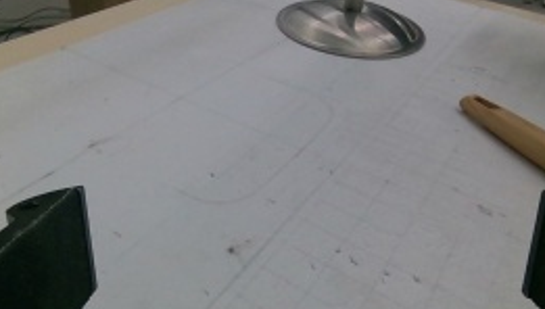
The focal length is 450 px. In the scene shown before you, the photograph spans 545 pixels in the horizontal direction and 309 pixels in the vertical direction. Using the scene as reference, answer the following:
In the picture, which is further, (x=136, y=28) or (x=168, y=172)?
(x=136, y=28)

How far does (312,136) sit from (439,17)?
0.983ft

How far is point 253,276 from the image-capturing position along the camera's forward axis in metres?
0.204

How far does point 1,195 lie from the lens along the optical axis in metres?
0.231

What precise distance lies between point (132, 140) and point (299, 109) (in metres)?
0.119

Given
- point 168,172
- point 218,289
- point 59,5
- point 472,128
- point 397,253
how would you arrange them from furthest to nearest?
1. point 59,5
2. point 472,128
3. point 168,172
4. point 397,253
5. point 218,289

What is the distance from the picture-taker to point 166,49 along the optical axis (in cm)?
38.9

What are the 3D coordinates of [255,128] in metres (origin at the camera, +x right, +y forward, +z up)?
(-0.011, 0.303, 0.017)

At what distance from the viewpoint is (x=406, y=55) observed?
0.422m

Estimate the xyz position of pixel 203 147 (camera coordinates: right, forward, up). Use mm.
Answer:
(-43, 281, 4)

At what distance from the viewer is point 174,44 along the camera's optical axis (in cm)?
39.8

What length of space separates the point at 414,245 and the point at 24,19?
2125 mm

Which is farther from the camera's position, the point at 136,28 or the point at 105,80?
the point at 136,28

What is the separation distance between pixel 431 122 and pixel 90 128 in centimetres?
23.4

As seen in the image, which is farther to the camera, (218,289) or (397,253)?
(397,253)

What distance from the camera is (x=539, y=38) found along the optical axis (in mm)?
489

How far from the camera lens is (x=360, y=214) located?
0.804 feet

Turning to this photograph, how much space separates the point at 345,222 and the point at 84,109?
18.9cm

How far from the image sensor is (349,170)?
27.6cm

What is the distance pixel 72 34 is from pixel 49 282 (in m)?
0.373

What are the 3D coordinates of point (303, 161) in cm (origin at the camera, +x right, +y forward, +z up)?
(1.9, 27.8, -0.5)

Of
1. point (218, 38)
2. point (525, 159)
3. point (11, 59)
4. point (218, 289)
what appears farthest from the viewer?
point (218, 38)

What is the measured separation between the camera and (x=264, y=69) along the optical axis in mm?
374
